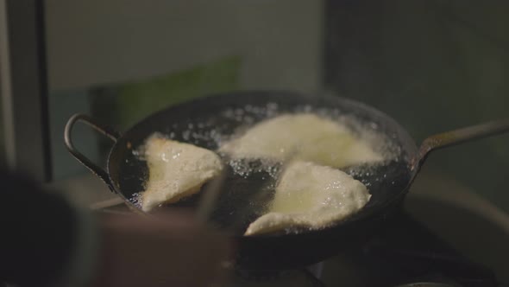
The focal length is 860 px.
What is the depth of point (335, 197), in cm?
79.7
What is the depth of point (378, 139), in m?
0.910
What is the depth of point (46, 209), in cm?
63.2
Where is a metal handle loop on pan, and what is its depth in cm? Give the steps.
Position in the image: (79, 155)
Edges: (76, 114), (114, 192)
Span in the image = sqrt((114 - 76)^2 + (192 - 114)^2) = 87 px
Physical span: about 8.5 cm
Depth = focal length * physical span / span in the image = 860 * 8.5 / 87 = 84.0 cm
